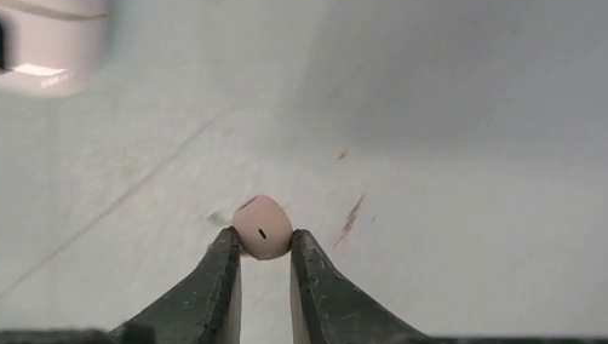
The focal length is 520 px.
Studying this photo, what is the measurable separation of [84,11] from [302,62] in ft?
0.22

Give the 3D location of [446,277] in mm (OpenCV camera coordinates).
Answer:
(50, 38, 189)

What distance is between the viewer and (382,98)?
0.545 feet

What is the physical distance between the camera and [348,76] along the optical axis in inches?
6.48

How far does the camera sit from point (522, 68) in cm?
15.7

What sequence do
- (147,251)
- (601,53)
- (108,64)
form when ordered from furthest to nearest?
(147,251) > (108,64) > (601,53)

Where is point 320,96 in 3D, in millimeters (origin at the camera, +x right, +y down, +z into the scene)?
(5, -24, 168)

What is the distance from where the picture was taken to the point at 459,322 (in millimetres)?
196

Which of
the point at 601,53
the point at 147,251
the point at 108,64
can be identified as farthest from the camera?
the point at 147,251

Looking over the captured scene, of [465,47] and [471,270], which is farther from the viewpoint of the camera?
[471,270]

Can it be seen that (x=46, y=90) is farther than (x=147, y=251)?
No

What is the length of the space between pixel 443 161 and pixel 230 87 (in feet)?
0.24

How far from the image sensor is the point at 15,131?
7.42 inches

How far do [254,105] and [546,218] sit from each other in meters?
0.10

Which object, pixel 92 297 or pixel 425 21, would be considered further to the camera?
pixel 92 297

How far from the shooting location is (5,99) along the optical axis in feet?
0.60

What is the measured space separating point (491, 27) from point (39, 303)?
209mm

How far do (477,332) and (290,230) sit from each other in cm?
9.6

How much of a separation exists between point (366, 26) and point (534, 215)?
8.3cm

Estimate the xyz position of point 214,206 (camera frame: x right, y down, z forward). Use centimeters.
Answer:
(-3.3, 1.3, 19.0)

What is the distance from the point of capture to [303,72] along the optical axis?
0.17 metres

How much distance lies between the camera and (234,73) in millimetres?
169

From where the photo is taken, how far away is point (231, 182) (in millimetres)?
185
